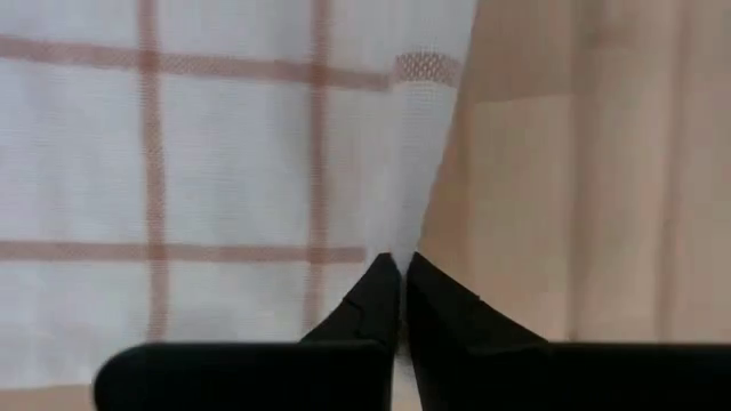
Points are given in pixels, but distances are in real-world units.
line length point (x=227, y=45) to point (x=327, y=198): 6.1cm
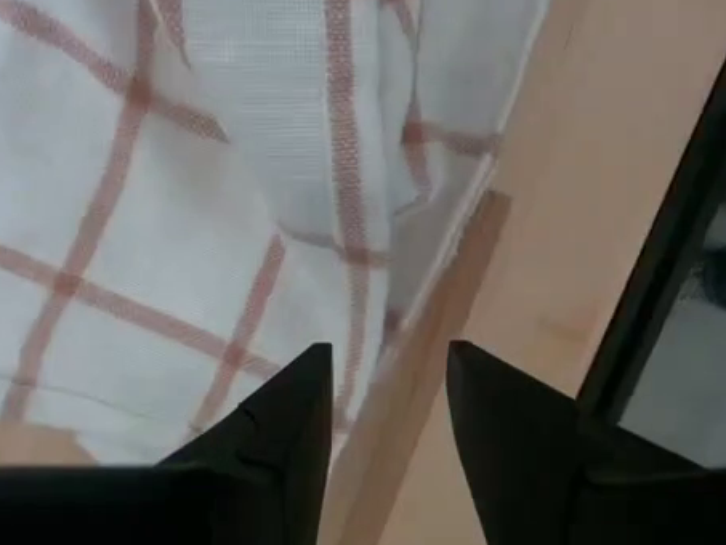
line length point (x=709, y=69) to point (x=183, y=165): 18.2cm
